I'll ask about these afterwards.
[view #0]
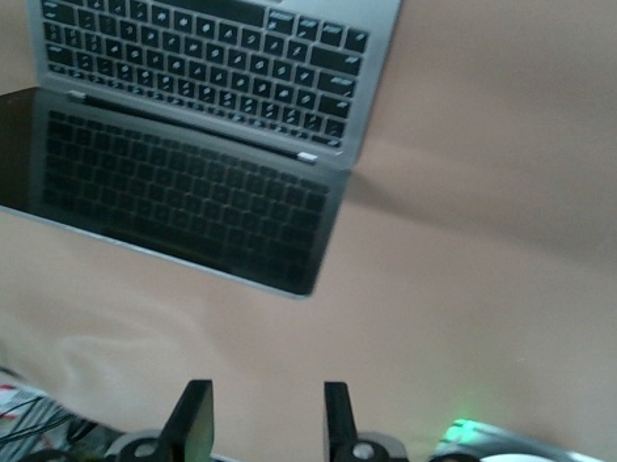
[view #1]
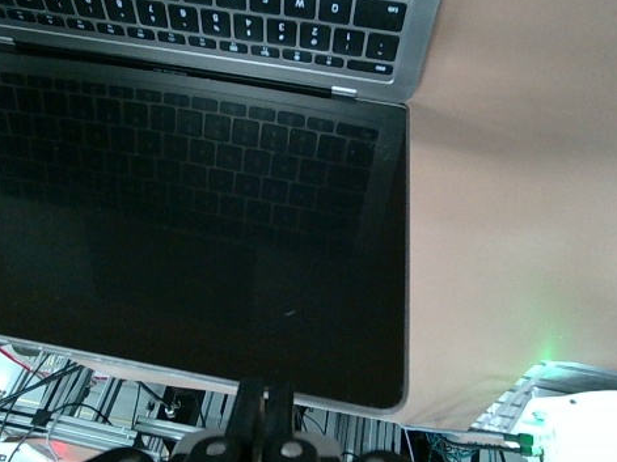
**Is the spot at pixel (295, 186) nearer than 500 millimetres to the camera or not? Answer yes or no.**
Yes.

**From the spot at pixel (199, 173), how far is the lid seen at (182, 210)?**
It's about 27 millimetres.

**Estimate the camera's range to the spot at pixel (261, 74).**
That's 303 millimetres.

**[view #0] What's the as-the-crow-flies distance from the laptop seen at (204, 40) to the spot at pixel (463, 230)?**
It's about 278 millimetres.

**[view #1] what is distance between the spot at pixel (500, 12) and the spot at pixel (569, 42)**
Just about 42 millimetres.

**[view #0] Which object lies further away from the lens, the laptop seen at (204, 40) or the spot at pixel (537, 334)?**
The spot at pixel (537, 334) is deeper.

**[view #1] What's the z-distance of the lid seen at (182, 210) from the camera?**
Estimated at 218 millimetres.

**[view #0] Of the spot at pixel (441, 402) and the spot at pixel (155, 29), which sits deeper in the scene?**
The spot at pixel (441, 402) is more distant.

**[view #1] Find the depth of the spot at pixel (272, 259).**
Its depth is about 201 millimetres.

